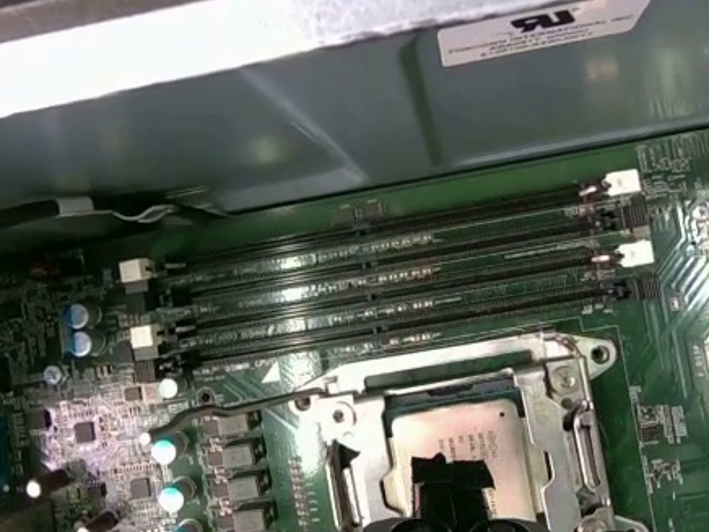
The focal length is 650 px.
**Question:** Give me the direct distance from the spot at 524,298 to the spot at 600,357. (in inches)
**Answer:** 1 in

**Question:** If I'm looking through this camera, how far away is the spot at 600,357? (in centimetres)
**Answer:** 19 cm

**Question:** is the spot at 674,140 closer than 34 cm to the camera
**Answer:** yes

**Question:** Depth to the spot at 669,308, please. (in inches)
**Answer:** 7 in

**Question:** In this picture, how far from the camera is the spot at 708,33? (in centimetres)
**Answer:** 10 cm

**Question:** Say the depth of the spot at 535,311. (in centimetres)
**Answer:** 19 cm

